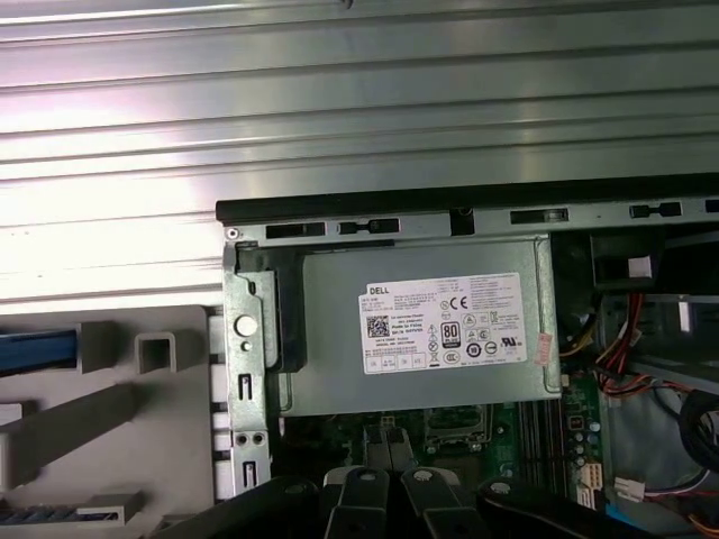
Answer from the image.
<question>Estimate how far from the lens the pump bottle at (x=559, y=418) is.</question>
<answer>This image doesn't seem to have a pump bottle in it.</answer>
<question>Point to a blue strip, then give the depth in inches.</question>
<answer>(x=39, y=352), 11.4 in</answer>
